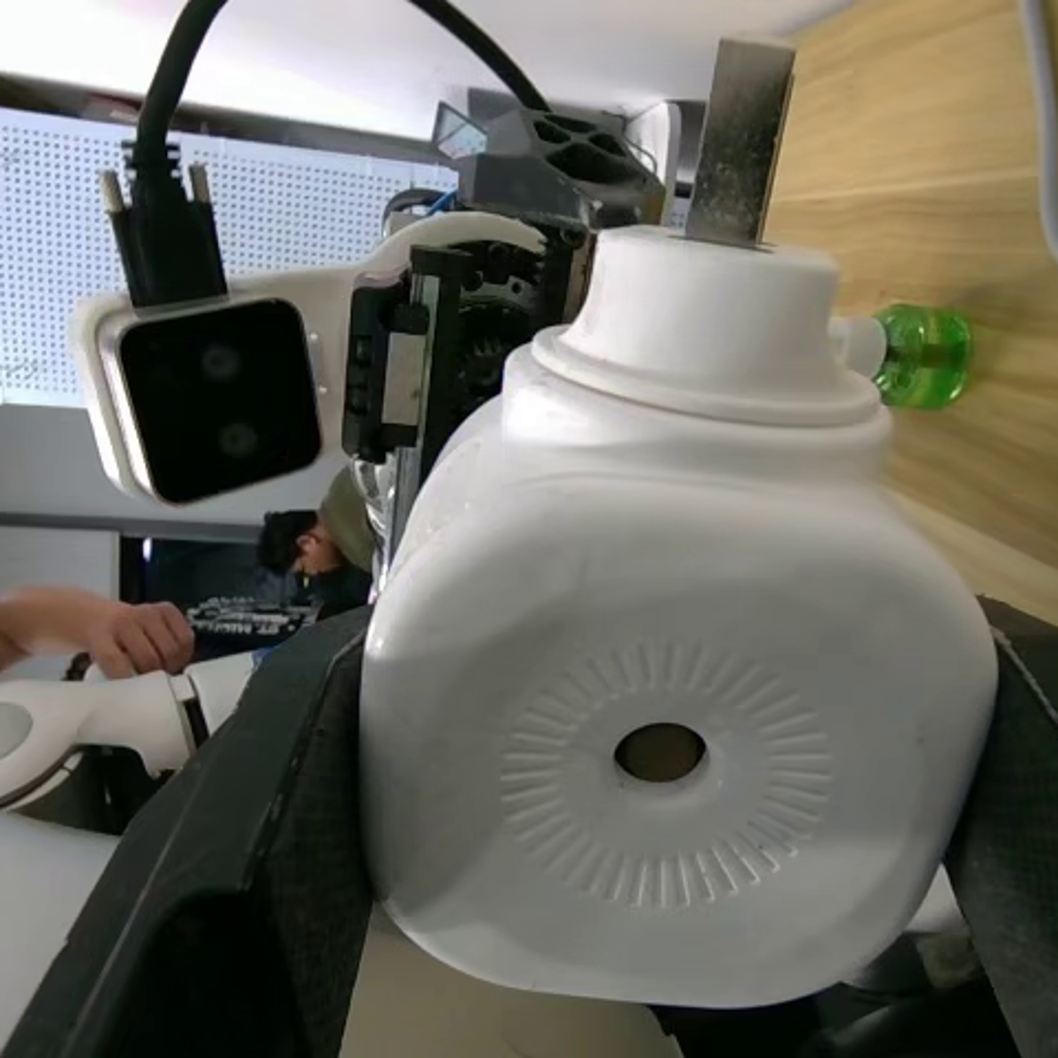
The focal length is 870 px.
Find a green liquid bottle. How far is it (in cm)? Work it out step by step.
Location: (926, 364)
Edges: (921, 406), (924, 307)
Apparent span = √((924 - 921)² + (406 - 307)²) = 99 px
Actual span ≈ 4.3 cm
Distance = focal length · actual span / apparent span = 870 · 4.3 / 99 = 37.8 cm
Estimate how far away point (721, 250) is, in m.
0.071
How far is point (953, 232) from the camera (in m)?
0.397
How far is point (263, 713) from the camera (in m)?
0.073
